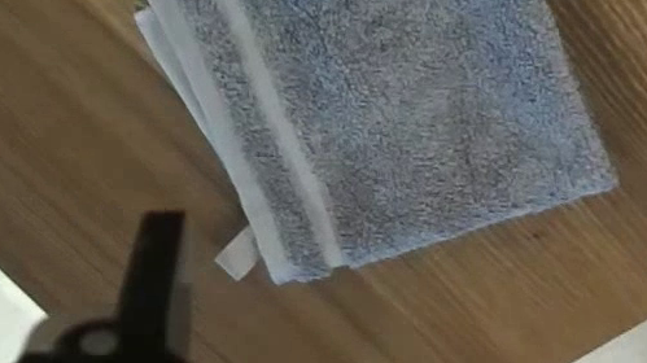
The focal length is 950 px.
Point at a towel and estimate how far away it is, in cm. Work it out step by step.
Pixel: (349, 31)
Opposite edges: (203, 133), (547, 7)
Size in pixels = √((547 − 203)² + (133 − 7)²) = 366 px
Real size ≈ 17.5 cm
Distance from the camera = focal length × real size ÷ size in pixels = 950 × 17.5 ÷ 366 = 45.4 cm
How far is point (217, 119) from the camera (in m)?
0.468
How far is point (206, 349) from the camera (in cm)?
55.0
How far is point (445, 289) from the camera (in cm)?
50.5
